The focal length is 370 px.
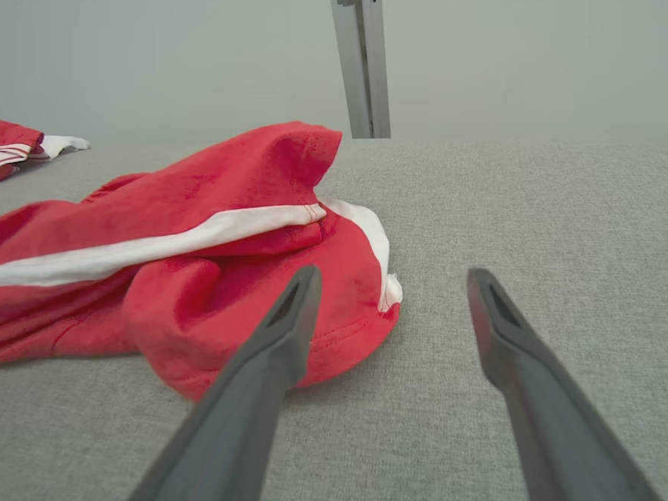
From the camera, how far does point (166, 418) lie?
0.593 feet

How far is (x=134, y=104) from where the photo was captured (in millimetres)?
786

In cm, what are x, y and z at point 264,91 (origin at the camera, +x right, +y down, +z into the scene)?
(-12.8, -29.6, 70.3)

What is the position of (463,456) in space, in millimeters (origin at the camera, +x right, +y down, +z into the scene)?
(52, 82, 142)

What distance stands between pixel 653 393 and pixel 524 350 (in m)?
0.125

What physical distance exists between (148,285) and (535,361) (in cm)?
16.6

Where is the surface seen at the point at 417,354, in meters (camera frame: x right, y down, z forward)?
(0.041, 0.051, 0.177)

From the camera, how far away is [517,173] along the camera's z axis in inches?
11.31

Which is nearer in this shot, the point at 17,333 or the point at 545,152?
the point at 17,333

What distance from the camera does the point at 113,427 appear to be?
18.3cm

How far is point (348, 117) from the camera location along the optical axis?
69.6cm

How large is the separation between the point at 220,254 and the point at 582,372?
0.186m

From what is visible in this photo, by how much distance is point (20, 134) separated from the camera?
48.4 centimetres

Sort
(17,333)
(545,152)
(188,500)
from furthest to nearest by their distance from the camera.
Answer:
(545,152)
(17,333)
(188,500)

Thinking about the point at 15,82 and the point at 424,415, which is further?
the point at 15,82

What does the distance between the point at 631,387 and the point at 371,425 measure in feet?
0.376

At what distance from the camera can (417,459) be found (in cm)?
14.5

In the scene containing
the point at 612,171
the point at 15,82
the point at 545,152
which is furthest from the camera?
the point at 15,82

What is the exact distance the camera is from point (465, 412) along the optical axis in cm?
15.3

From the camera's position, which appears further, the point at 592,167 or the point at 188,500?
the point at 592,167

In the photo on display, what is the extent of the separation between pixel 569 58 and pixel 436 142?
1.225 feet

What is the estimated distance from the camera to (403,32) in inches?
22.94

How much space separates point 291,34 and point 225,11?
116 millimetres
